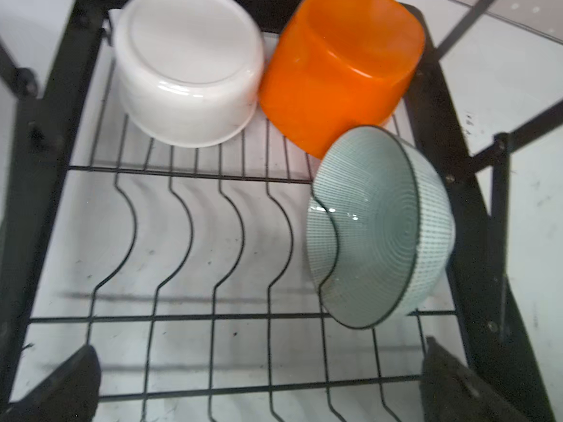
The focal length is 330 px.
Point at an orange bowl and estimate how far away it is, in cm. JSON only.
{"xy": [348, 52], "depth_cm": 20.5}
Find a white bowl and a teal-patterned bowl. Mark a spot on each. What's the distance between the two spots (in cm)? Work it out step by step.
White bowl: pixel (188, 43), depth ≈ 21.5 cm
Teal-patterned bowl: pixel (380, 225), depth ≈ 20.4 cm
Gap in the image plane ≈ 16.6 cm
Depth gap = 21.5 − 20.4 = 1.1 cm
Straight-line distance = √(gap in the image plane² + depth gap²) = √(16.6² + 1.1²) = 16.6 cm
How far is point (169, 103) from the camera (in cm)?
20.6
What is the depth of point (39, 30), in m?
0.29
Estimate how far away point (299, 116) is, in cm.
24.1
